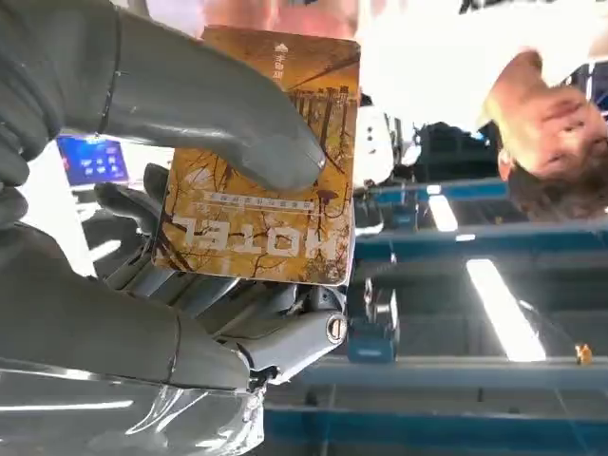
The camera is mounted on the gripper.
Q1. If you stretched a string from the spot at (586,324) straight to the brown hotel card at (257,225), how long would it be in cm? Use a full sentence.
A1. The direct distance between the spot at (586,324) and the brown hotel card at (257,225) works out to 353 centimetres.

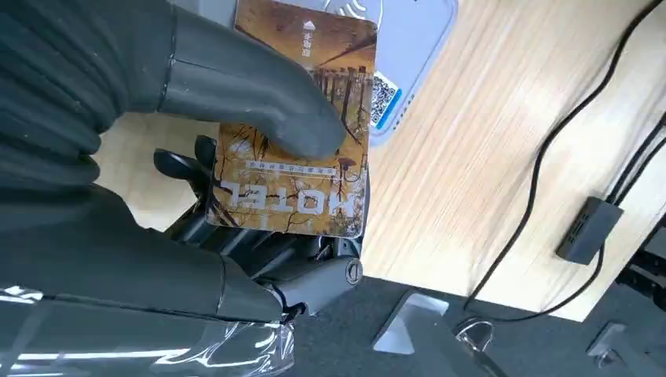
Q2. If you stretched a string from the spot at (514,99) straight to the white-grey card sensor at (421,47), how long would it be in cm? Use a full sentence.
A2. The direct distance between the spot at (514,99) and the white-grey card sensor at (421,47) works out to 11 centimetres.

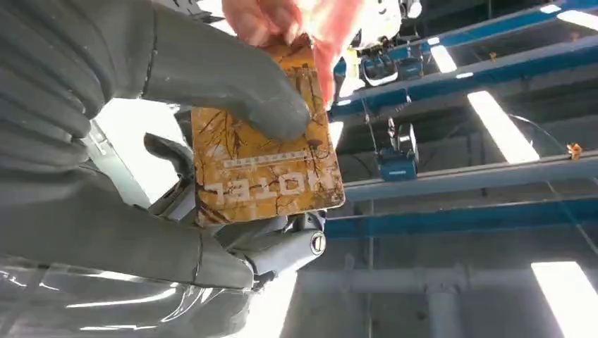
Q3. If you stretched a string from the spot at (358,155) straight to the spot at (430,303), how long would it be in cm? Use a full sentence.
A3. The direct distance between the spot at (358,155) and the spot at (430,303) works out to 192 centimetres.

